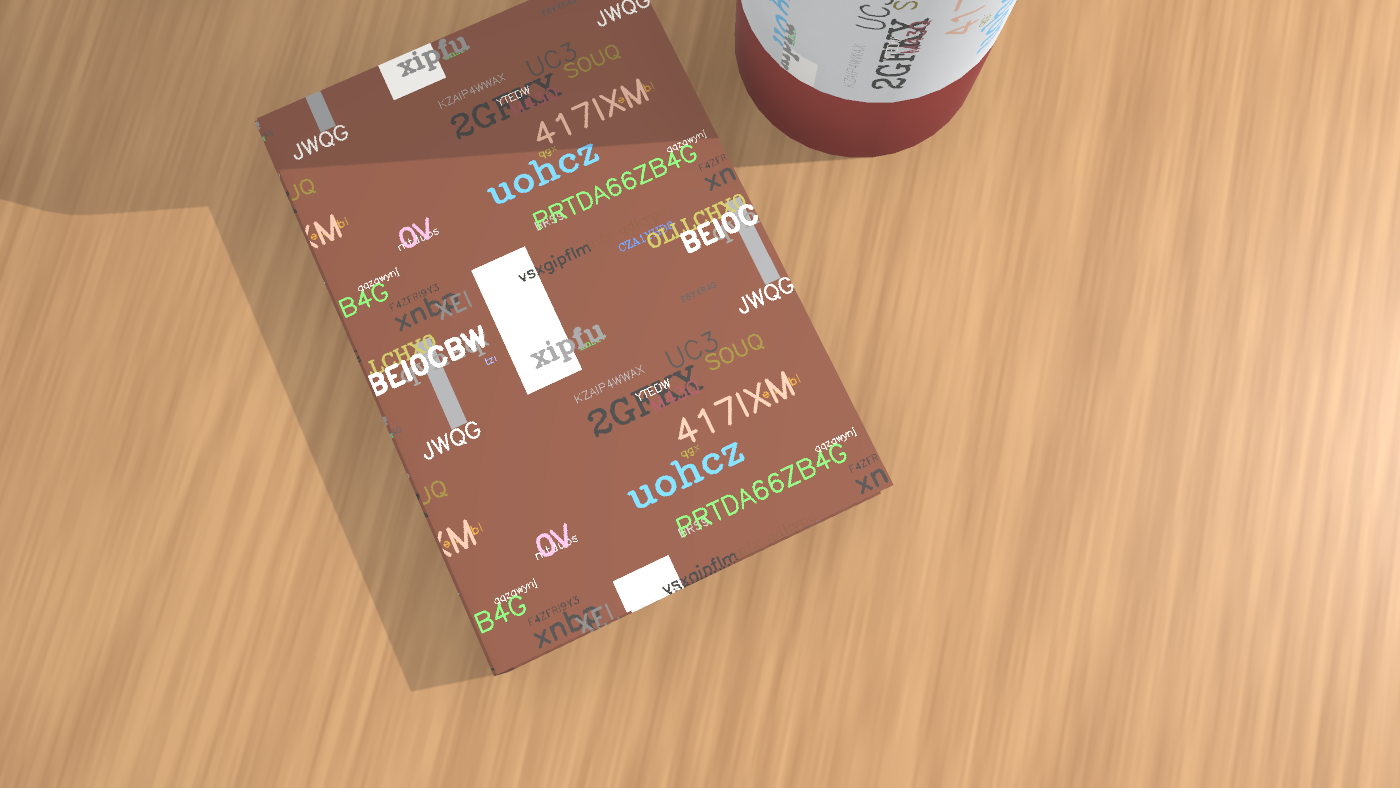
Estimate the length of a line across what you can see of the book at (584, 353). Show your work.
Physical size ~ 17.1 cm
Endpoints: (435, 41), (694, 582)
Size in pixels = sqrt((694 - 435)**2 + (582 - 41)**2) = 600 px
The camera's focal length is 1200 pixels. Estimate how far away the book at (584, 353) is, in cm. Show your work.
Distance from the camera = focal length * physical size / size in pixels = 1200 * 17.1 / 600 = 34.2 cm
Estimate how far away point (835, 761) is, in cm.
33.3
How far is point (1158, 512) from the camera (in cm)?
34.5
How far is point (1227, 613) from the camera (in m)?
0.340
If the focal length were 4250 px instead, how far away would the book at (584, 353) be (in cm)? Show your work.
Distance from the camera = focal length * physical size / size in pixels = 4250 * 17.1 / 600 = 121.1 cm
